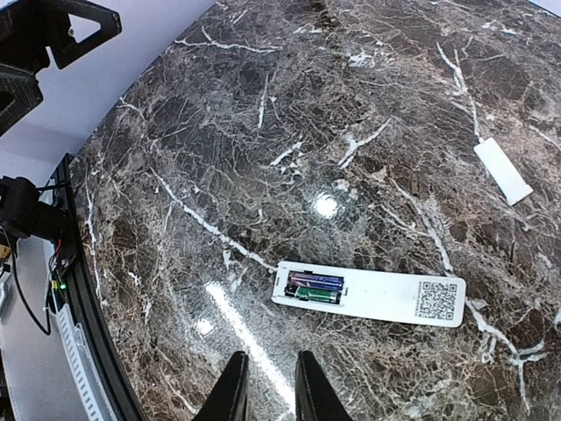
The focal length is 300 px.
Operator: Estimate the distance between the camera and point <233, 303>.
[a] 53 centimeters
[b] 27 centimeters
[c] 104 centimeters
Robot: b
Operator: in the picture how much farther away point <332, 190> is than point <503, 197>
[a] 12 centimeters
[b] 7 centimeters
Robot: b
Operator: what is distance of point <410, 298> to the camera
[a] 4 centimeters
[b] 9 centimeters
[c] 2 centimeters
[d] 19 centimeters
Robot: d
Operator: distance from camera to point <469, 333>?
[a] 9 centimeters
[b] 18 centimeters
Robot: b
Operator: How far is point <353, 120> from point <233, 303>?
[a] 45 centimeters
[b] 94 centimeters
[c] 21 centimeters
[d] 198 centimeters
Robot: c
Operator: From the camera's point of view, which is nearer: point <492, 261> or point <353, 120>?
[a] point <492, 261>
[b] point <353, 120>
Robot: a
Operator: How far is point <492, 261> located from point <410, 298>?
[a] 8 centimeters
[b] 14 centimeters
Robot: a
